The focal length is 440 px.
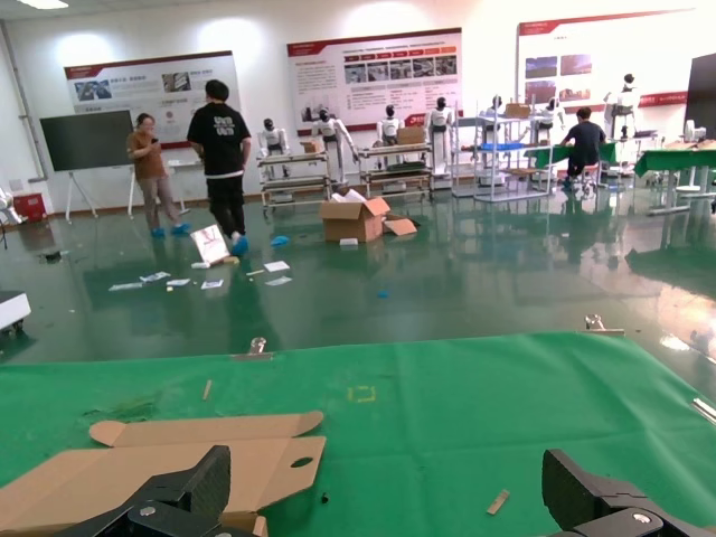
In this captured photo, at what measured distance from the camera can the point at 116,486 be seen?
0.45m

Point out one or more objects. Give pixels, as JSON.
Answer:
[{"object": "holed lid", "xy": [169, 463]}]

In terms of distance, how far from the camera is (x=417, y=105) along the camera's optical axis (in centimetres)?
705.9

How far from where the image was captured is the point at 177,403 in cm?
63.9

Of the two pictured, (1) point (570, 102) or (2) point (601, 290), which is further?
(1) point (570, 102)

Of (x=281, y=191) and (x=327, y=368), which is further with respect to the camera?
(x=281, y=191)

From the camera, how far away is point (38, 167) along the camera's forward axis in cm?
680.2

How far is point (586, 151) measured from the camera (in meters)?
5.77

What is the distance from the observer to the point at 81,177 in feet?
22.85

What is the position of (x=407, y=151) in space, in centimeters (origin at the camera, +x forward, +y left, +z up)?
(692.9, -74.8, 189.1)

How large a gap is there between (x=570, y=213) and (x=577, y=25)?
320.8 cm

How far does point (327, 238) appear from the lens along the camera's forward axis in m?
4.57

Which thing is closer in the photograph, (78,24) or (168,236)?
(168,236)

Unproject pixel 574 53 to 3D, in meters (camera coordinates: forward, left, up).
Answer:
(6.568, -3.240, 3.304)

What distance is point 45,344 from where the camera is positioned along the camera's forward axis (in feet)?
9.15

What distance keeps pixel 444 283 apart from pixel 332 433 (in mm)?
2927

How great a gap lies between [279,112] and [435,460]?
23.581ft

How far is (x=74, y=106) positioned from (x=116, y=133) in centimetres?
69.4
